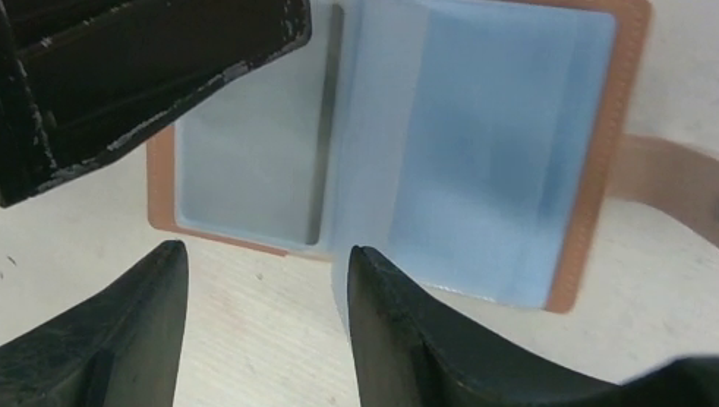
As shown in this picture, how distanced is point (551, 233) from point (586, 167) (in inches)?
1.00

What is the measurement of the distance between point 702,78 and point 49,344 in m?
0.19

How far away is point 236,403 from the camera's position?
278 millimetres

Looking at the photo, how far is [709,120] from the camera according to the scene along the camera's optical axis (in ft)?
0.67

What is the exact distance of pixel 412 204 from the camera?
229 millimetres

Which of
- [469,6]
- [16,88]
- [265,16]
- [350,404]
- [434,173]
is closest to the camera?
[16,88]

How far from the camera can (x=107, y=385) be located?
0.07 m

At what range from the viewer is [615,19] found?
0.643ft

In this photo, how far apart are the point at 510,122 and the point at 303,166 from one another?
0.236 feet

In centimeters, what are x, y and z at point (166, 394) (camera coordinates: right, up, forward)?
(-3.6, -3.5, 11.5)

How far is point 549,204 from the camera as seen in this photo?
22.0 cm

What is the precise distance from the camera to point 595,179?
0.21 metres

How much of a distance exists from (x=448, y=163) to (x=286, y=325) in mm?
94

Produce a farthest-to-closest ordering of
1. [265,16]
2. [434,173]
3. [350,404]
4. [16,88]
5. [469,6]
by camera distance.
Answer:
[350,404], [434,173], [469,6], [265,16], [16,88]

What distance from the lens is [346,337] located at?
10.03 inches

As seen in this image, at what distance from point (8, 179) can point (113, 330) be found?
0.102ft

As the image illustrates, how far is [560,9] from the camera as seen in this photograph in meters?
0.20

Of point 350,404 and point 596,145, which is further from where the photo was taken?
point 350,404

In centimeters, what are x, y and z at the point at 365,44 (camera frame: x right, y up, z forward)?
(0.1, 5.3, 21.1)

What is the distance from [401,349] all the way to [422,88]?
0.14 meters

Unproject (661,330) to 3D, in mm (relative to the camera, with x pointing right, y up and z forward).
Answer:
(101, -43, 231)

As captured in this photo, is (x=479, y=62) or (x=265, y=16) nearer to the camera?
(x=265, y=16)

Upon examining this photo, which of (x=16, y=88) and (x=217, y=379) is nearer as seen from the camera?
(x=16, y=88)
